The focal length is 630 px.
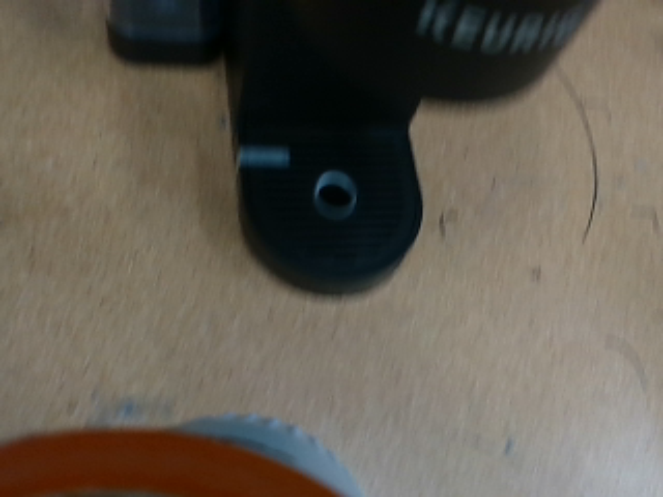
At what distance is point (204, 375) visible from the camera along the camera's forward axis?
36.9 cm

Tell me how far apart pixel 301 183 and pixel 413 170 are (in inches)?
3.06

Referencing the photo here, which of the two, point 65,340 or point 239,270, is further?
point 239,270

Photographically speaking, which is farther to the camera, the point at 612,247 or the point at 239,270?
the point at 612,247

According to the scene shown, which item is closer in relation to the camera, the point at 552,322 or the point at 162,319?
the point at 162,319

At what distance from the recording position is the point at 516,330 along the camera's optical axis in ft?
1.402

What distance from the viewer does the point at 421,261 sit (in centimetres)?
43.2

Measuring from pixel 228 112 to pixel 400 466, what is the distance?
0.260m

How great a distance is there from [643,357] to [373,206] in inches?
8.53

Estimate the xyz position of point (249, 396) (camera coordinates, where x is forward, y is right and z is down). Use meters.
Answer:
(0.370, -0.054, 0.087)

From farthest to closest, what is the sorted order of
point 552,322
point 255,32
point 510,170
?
point 510,170 → point 552,322 → point 255,32

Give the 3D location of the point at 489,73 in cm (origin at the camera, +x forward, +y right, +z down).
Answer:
(22.0, 5.1, -6.0)

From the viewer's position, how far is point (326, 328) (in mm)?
397

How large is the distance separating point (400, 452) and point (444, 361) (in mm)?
64

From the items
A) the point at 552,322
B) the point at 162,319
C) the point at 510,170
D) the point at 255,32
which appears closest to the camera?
the point at 255,32

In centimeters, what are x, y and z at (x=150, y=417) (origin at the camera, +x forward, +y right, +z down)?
(35.3, -10.6, 9.4)

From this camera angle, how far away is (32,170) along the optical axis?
0.395 meters

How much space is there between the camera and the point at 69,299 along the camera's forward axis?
0.369 metres

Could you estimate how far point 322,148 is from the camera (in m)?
0.416

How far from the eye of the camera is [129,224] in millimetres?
395

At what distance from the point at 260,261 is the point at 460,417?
0.520ft

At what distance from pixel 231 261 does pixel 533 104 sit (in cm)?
28.0

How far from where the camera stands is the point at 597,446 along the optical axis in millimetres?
407
